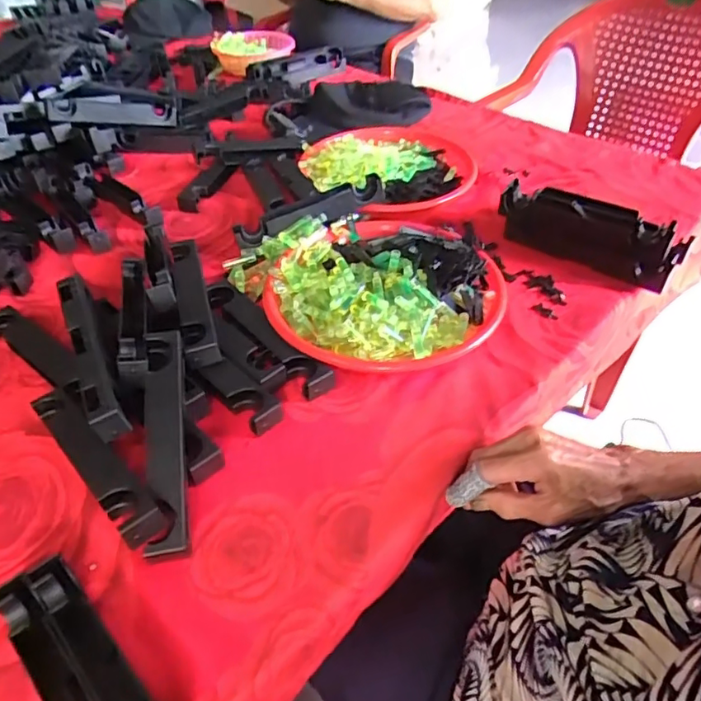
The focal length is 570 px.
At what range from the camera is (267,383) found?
52.8 cm

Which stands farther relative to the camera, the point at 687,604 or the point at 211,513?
the point at 211,513

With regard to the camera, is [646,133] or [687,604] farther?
[646,133]

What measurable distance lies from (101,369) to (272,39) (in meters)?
1.345

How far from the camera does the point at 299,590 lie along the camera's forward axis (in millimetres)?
404

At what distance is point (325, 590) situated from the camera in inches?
15.92

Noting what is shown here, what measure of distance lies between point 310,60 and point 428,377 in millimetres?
1036

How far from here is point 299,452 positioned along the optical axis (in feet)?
1.624

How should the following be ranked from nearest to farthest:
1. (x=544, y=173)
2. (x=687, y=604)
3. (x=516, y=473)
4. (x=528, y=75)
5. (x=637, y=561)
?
1. (x=687, y=604)
2. (x=637, y=561)
3. (x=516, y=473)
4. (x=544, y=173)
5. (x=528, y=75)

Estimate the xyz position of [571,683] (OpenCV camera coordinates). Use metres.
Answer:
(0.129, 0.195, 0.331)

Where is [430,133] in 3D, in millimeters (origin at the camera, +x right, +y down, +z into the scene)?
(142, -387, 1009)

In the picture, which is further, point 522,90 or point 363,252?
point 522,90

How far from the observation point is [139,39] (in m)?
1.359

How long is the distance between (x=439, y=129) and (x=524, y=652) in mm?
897

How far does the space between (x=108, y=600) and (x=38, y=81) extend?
2.597ft

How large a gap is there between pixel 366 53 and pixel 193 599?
1.685 m

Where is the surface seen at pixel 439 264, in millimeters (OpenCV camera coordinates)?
(93, -90, 594)

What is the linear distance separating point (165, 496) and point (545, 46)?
1252mm

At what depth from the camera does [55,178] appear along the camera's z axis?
809 millimetres

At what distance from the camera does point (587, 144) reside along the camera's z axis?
3.206ft

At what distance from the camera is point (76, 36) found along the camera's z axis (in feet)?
4.381

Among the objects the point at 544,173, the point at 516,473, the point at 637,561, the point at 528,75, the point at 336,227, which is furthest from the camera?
the point at 528,75

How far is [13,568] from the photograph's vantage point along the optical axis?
1.398 ft
